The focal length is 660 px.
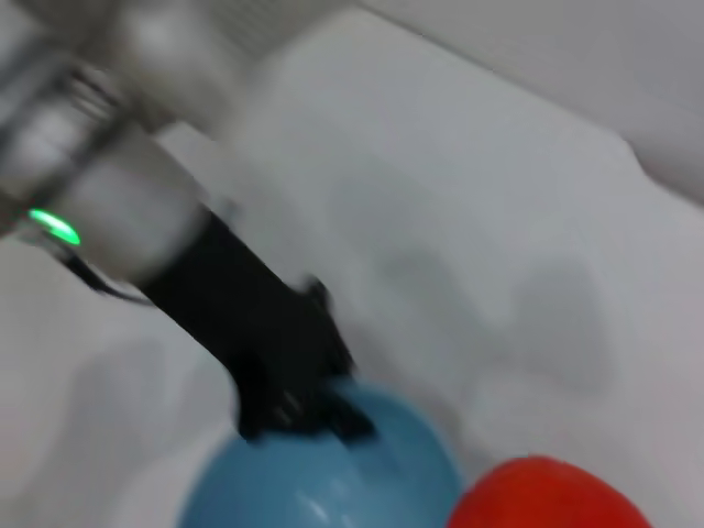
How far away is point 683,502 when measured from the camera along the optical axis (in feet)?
1.153

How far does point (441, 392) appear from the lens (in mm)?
431

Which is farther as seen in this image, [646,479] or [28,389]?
[28,389]

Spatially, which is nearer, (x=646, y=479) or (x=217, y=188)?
(x=646, y=479)

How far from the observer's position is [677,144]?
19.24 inches

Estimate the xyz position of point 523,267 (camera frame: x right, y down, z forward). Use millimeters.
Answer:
(116, 2, 473)

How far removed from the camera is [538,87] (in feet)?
1.904

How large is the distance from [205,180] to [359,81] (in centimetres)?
18.4

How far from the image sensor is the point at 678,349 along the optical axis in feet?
1.323

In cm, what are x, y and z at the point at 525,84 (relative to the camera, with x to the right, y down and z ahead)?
(14.7, -16.1, 59.4)

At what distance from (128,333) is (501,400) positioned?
0.307 meters

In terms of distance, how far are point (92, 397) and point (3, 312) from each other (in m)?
0.160

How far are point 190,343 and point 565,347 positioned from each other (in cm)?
27.9

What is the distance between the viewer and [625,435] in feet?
1.250

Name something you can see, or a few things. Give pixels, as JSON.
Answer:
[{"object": "orange", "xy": [545, 496]}, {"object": "bowl", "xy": [320, 479]}]

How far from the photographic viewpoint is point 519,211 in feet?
1.661

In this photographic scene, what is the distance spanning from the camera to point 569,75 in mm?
541
